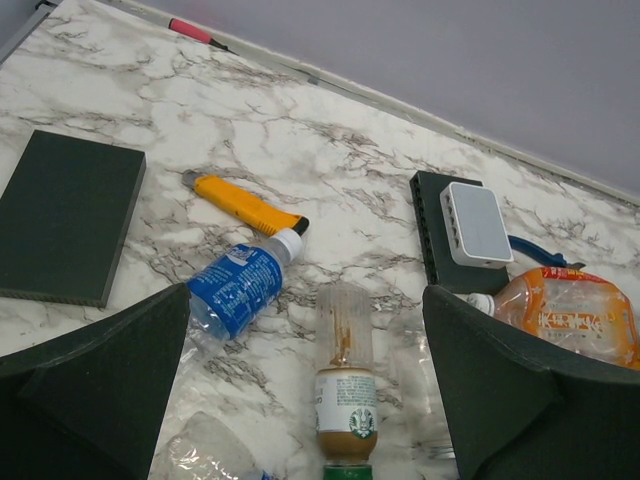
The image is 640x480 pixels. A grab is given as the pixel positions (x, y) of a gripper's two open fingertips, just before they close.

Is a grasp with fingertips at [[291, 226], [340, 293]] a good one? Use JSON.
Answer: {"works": false, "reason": "slips"}

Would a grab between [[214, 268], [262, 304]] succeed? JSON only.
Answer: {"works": false, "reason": "slips"}

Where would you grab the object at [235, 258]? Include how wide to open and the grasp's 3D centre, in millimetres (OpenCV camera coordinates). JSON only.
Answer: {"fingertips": [[202, 255], [286, 305]], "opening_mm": 89, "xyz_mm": [-72, 32, 356]}

